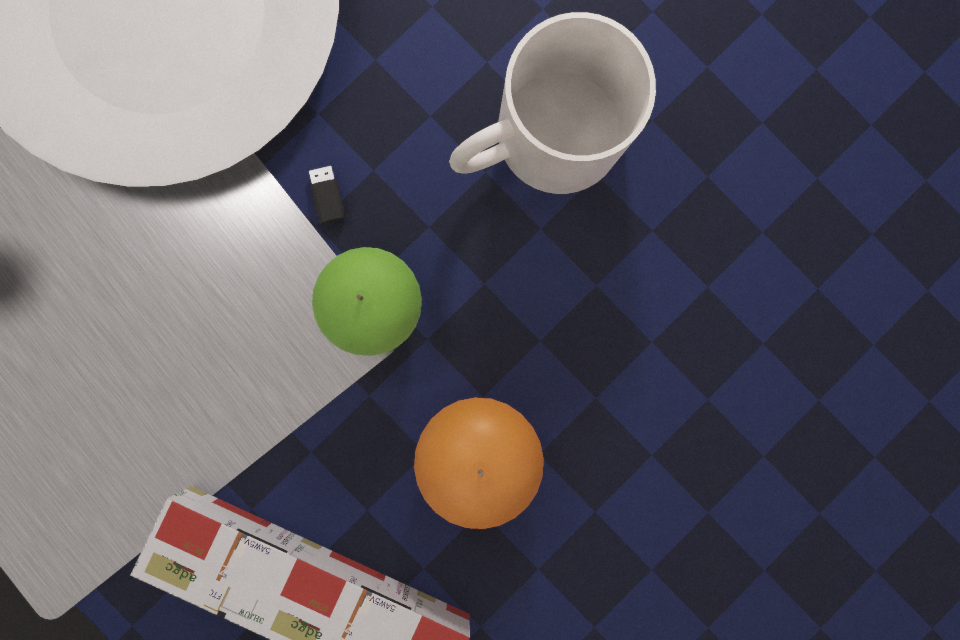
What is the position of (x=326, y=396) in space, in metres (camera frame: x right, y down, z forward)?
(-0.095, 0.047, 0.476)

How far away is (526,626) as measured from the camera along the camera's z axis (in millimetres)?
474

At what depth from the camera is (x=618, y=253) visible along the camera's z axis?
486 mm

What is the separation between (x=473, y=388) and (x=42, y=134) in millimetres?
300

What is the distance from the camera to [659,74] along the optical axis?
0.491 metres

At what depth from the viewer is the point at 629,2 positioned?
1.617ft

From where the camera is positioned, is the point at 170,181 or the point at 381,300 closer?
the point at 381,300

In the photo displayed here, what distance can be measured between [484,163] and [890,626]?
1.251 feet

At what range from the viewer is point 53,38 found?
1.565 ft

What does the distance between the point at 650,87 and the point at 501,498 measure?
232mm

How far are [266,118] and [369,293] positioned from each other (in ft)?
0.440

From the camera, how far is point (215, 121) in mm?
472

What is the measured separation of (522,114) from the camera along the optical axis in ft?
1.588

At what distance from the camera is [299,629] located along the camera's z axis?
1.407 feet

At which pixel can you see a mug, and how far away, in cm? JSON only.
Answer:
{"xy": [567, 105], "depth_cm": 48.5}

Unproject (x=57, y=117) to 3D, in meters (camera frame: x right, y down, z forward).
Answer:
(-0.256, -0.123, 0.466)

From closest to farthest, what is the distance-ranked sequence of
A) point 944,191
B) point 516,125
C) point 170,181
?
point 516,125 < point 170,181 < point 944,191

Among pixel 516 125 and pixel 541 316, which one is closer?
pixel 516 125
